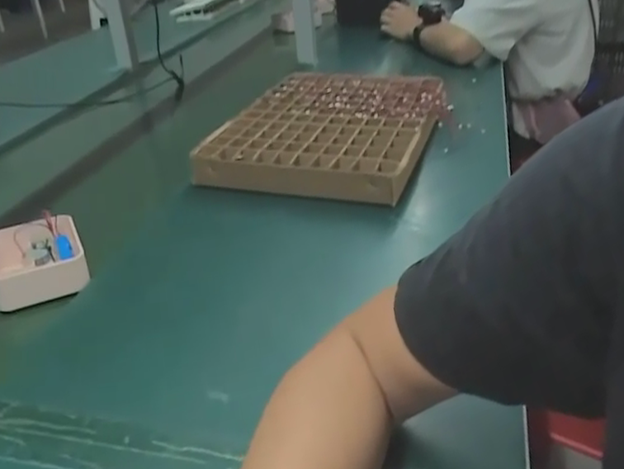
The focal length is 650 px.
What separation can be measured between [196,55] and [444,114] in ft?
3.092

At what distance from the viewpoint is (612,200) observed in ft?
0.957

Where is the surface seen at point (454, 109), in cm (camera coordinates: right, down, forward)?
(22.4, -19.7, 101.5)

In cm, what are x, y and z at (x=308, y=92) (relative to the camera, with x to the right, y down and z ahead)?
(-0.6, -24.0, 109.7)

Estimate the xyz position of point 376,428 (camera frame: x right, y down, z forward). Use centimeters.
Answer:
(3.9, 11.6, 38.8)

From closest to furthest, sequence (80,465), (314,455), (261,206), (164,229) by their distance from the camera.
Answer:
1. (314,455)
2. (80,465)
3. (164,229)
4. (261,206)

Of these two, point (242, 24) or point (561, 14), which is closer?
point (561, 14)

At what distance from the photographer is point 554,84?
1.429 meters

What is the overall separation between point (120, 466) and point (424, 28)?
1162mm

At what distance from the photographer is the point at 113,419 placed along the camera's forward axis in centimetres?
50.8

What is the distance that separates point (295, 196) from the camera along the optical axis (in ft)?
2.714

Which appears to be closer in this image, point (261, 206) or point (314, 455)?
point (314, 455)

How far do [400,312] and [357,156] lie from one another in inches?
18.10

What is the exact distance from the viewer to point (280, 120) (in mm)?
980

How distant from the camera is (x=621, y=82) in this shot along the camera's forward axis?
256.9 centimetres

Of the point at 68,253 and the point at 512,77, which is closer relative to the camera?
the point at 68,253

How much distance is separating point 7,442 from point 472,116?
2.564 feet

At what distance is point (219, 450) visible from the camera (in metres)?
0.479

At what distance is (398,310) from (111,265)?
1.281 ft

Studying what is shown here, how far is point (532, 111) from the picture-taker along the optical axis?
1470 millimetres

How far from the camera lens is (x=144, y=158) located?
115.8 cm

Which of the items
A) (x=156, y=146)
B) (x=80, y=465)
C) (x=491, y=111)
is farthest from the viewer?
(x=156, y=146)

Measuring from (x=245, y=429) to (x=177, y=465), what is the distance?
0.056 m
